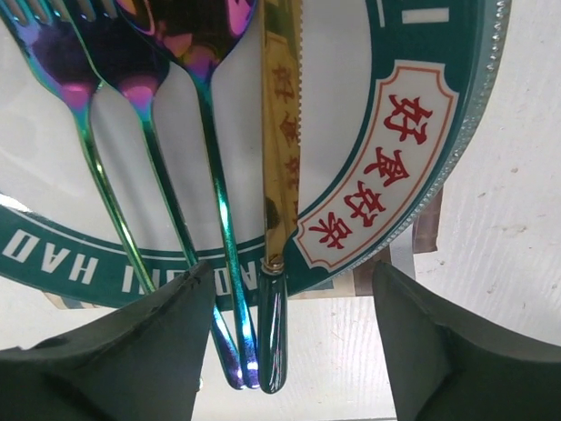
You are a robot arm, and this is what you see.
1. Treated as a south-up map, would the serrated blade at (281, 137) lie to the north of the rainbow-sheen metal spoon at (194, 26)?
Yes
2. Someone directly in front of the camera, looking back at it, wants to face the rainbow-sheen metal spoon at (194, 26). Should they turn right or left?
Right
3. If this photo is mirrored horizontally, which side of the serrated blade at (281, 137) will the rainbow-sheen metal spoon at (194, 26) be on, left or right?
Right
